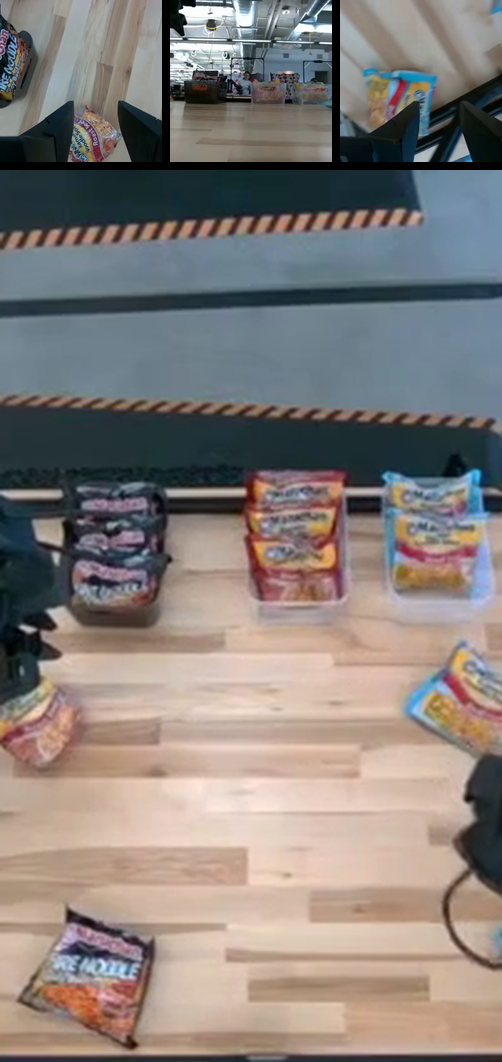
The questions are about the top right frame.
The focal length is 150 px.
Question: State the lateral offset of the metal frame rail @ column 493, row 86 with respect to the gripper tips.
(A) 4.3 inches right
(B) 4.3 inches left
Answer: A

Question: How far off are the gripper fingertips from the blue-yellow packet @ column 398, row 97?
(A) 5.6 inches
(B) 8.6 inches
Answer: A

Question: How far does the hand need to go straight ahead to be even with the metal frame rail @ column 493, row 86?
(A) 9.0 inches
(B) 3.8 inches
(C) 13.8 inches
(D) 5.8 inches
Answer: D

